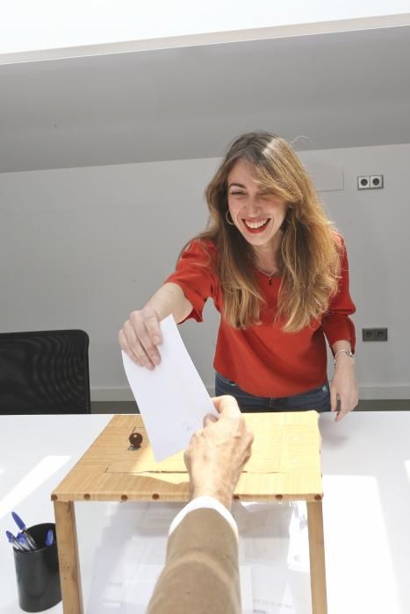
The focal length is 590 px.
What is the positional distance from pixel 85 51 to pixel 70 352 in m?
1.15

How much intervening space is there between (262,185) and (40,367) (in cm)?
113

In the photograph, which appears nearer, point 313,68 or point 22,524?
point 22,524

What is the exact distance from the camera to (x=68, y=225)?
4.42m

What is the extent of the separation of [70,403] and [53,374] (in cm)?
12

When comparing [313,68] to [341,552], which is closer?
[341,552]

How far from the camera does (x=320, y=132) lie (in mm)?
3824

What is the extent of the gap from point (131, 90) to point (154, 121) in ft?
1.15

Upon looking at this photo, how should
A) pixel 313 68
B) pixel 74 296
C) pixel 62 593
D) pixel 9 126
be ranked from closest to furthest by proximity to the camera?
pixel 62 593 → pixel 313 68 → pixel 9 126 → pixel 74 296

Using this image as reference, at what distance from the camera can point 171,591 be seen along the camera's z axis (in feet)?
1.87

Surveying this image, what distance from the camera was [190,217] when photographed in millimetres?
4281

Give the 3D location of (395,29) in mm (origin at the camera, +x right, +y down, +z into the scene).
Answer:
(917, -1337, 2826)

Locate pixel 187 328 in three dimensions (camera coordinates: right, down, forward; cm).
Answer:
(-13, 16, 442)

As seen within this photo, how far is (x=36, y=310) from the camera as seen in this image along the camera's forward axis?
4.59 meters

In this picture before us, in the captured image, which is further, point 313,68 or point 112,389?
point 112,389

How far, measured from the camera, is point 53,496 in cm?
84

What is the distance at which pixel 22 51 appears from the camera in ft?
7.13

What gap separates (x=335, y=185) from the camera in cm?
409

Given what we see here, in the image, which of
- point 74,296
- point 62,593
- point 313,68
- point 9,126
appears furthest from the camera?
point 74,296

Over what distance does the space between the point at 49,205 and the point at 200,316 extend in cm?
311

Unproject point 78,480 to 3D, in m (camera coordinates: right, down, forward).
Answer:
(-0.19, 0.26, 0.87)

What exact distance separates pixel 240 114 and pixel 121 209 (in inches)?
46.7

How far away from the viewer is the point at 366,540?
1.03m
